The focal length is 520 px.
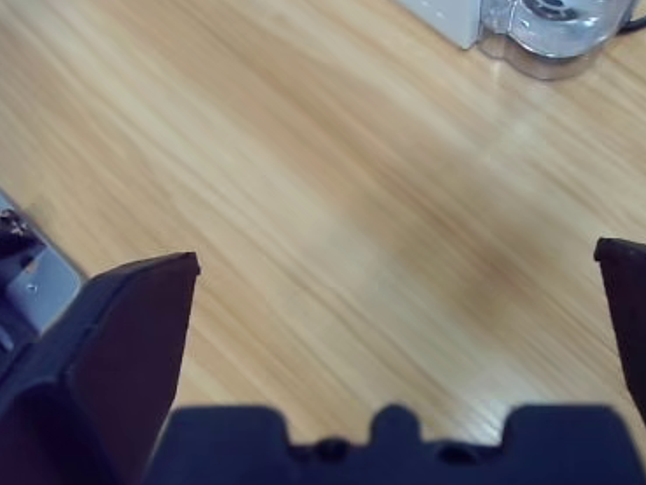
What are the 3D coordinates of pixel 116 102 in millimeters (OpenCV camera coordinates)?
(-138, -94, 383)

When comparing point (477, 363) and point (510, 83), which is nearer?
point (477, 363)

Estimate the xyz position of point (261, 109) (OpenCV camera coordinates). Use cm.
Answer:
(-3.9, -8.7, 35.7)

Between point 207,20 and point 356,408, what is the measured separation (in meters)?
0.28

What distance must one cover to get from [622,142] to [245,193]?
23.5 centimetres

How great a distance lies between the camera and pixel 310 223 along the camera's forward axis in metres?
0.33

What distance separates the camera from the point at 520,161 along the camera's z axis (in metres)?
0.31

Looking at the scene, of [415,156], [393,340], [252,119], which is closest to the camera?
[393,340]

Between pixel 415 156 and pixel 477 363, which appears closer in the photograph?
pixel 477 363

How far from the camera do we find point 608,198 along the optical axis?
292mm

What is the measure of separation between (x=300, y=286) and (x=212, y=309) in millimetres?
57

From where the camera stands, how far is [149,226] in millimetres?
355

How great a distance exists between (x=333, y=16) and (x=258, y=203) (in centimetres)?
13.6

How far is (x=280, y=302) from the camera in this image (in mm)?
323

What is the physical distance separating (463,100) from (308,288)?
15.2 cm

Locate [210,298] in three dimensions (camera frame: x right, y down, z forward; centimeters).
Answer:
(-6.9, 3.5, 33.4)

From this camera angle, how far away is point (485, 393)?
0.926 feet

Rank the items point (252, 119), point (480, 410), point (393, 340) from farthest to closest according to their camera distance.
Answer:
point (252, 119) > point (393, 340) > point (480, 410)

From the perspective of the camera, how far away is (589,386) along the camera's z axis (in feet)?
0.89

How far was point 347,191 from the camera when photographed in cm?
33.0

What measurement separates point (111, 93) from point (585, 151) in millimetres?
315

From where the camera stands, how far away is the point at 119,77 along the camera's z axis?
0.39 m

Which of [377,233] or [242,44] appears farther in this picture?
[242,44]
